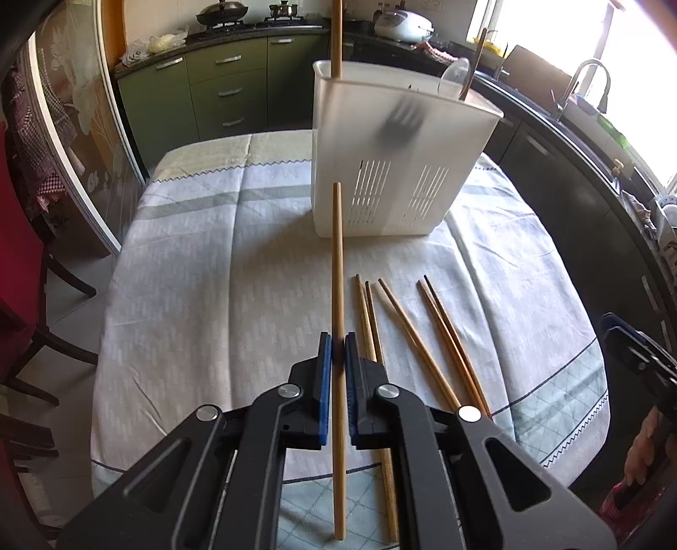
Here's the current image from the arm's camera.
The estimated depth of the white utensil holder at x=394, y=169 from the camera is 19 centimeters.
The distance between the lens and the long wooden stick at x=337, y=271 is 13 centimeters.
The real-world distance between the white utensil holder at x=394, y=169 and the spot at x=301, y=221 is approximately 12 centimeters.
